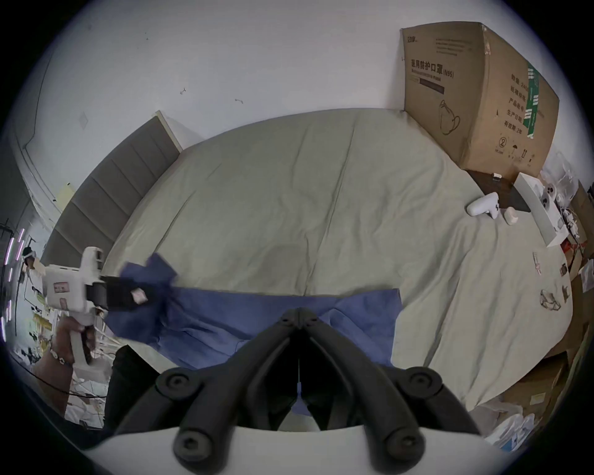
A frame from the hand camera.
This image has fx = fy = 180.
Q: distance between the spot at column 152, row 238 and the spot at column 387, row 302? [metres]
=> 0.682
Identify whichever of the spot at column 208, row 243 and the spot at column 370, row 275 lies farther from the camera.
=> spot at column 208, row 243
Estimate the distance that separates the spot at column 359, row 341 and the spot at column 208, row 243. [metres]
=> 0.372
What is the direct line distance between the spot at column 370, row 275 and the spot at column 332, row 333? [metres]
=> 0.216
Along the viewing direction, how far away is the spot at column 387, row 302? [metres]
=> 0.224
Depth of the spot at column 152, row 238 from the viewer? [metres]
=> 0.470
